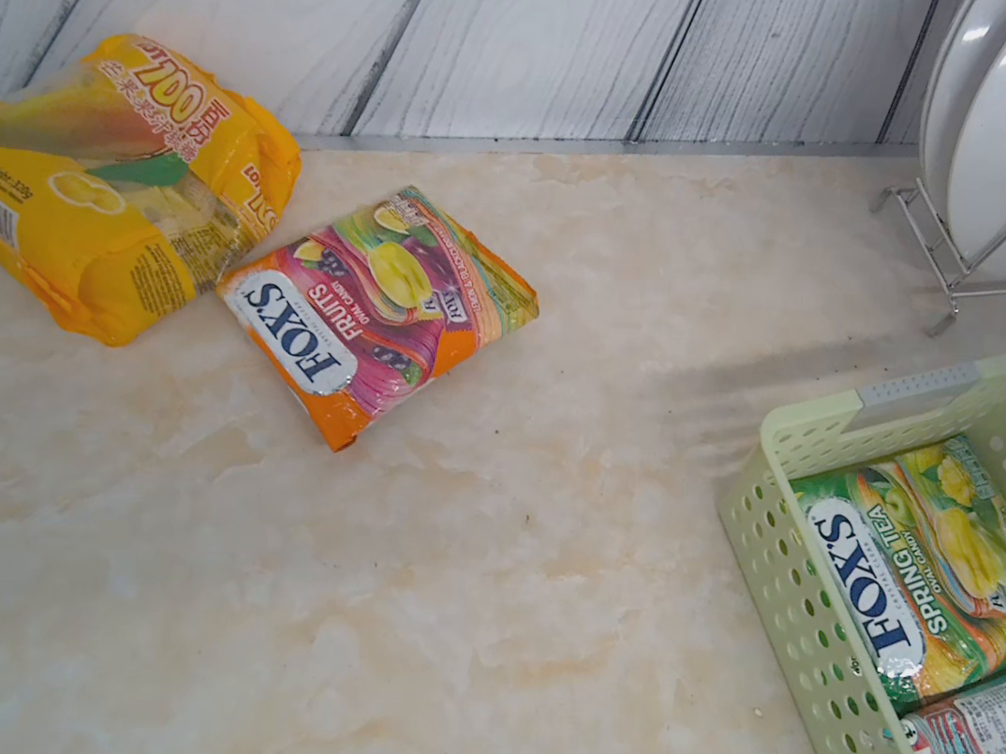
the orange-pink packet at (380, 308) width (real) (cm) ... 14.9
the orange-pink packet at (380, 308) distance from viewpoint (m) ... 0.380
